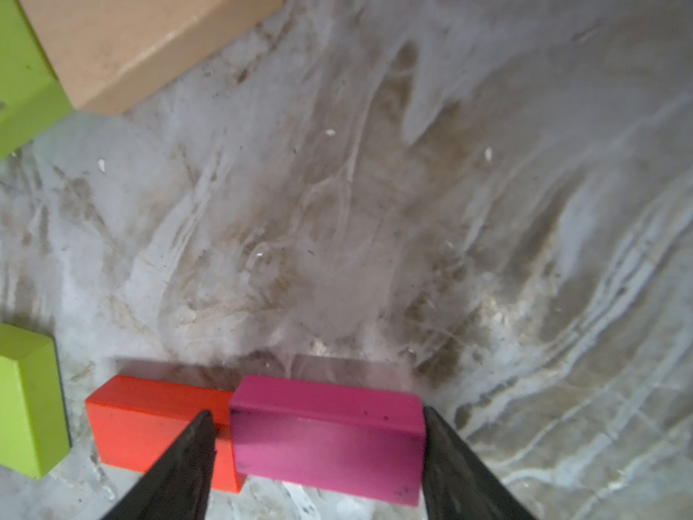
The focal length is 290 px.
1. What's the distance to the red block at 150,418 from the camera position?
The range from the camera to the red block at 150,418 is 96 millimetres.
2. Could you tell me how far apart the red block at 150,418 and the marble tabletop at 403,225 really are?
Going straight from the red block at 150,418 to the marble tabletop at 403,225 covers 104 millimetres.
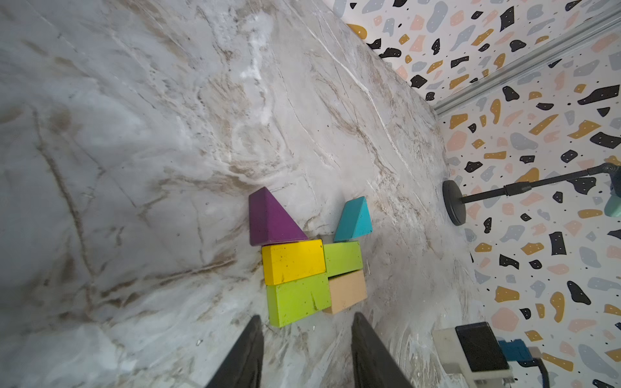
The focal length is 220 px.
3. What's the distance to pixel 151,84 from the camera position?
The range from the camera to pixel 151,84 is 160 millimetres.
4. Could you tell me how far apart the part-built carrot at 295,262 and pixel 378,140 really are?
Going straight from the part-built carrot at 295,262 to pixel 378,140 covers 275 millimetres.
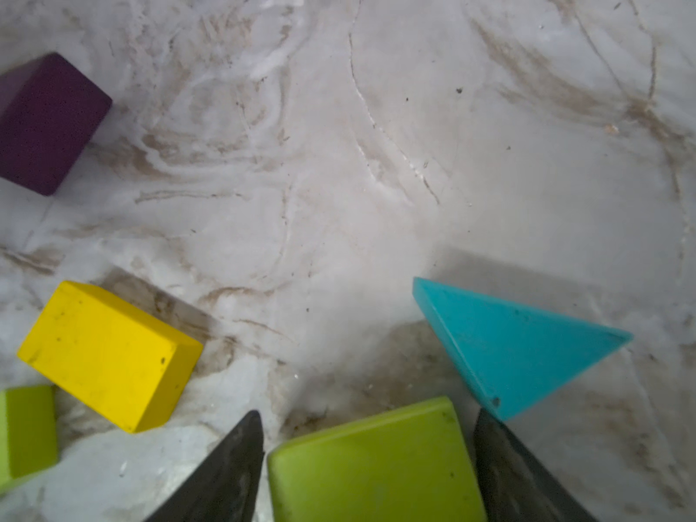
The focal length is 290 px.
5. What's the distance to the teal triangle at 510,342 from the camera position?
The range from the camera to the teal triangle at 510,342 is 74 millimetres.
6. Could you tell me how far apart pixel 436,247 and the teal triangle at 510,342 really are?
Going straight from pixel 436,247 to the teal triangle at 510,342 covers 47 millimetres.
